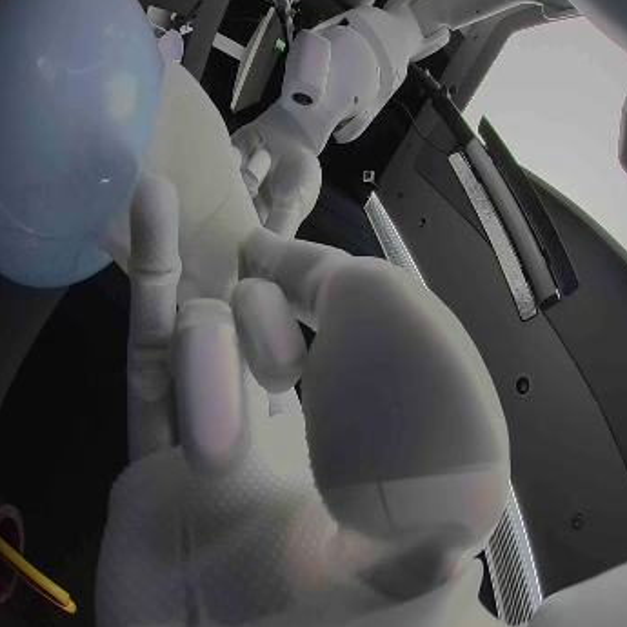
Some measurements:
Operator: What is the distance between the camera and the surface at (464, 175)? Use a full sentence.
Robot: The surface at (464, 175) appears at a camera distance of 477 mm.
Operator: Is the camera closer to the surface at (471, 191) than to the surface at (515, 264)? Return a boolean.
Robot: false
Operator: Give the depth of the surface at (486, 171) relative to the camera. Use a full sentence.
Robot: The estimated depth of the surface at (486, 171) from the camera is 438 mm.
